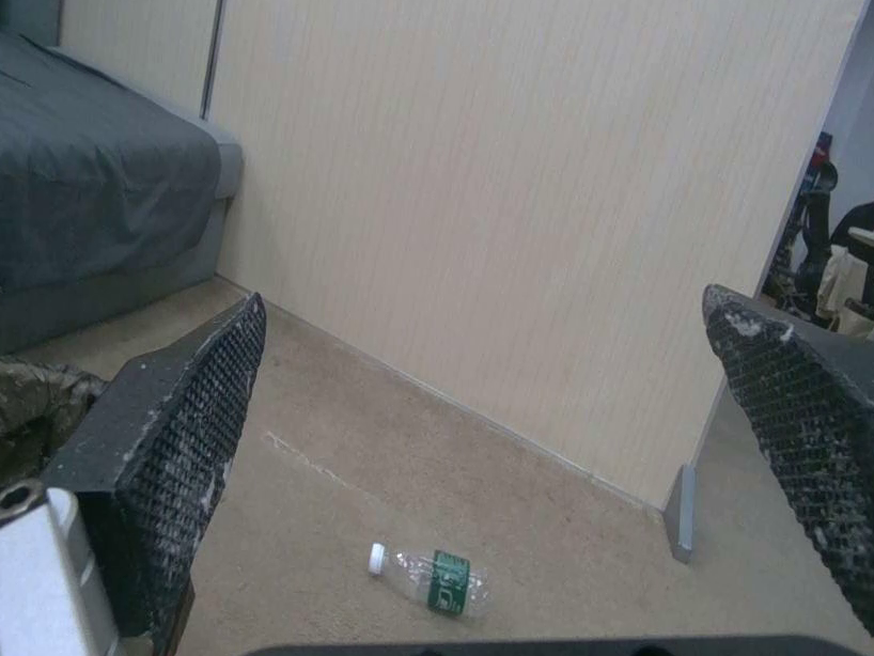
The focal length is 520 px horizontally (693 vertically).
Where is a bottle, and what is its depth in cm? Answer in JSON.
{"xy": [441, 580], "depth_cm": 76.0}
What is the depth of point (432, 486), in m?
1.015
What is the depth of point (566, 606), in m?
0.884
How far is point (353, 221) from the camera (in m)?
1.302
